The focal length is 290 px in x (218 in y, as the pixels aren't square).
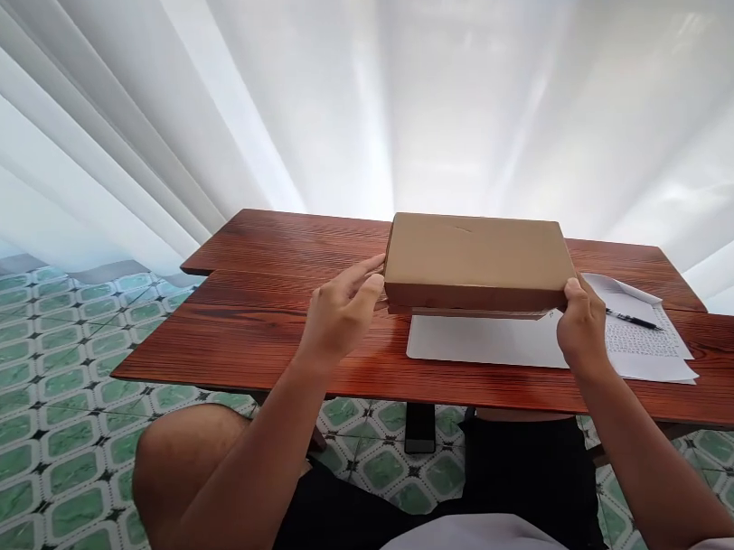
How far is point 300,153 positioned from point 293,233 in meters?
0.210

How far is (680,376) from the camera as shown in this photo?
31.4cm

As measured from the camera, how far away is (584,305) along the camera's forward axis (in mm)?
238

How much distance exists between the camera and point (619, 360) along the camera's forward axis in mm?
352

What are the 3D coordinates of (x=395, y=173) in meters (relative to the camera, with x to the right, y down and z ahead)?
(0.061, -0.264, 0.592)

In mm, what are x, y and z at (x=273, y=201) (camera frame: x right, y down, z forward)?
(-215, -232, 792)

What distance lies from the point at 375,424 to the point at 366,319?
70.6cm

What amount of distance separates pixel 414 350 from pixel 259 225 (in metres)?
0.474

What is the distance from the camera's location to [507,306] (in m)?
0.301

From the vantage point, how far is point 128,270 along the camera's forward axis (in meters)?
1.320

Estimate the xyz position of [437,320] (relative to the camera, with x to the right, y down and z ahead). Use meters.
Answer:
(0.100, 0.087, 0.394)

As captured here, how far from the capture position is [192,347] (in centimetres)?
45.1

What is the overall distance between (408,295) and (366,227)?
27.9 centimetres

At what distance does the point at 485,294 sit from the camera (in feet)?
0.956

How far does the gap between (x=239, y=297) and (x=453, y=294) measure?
0.352 meters

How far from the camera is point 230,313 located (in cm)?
48.8

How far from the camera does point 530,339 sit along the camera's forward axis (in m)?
0.378

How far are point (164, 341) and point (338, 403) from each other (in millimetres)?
535
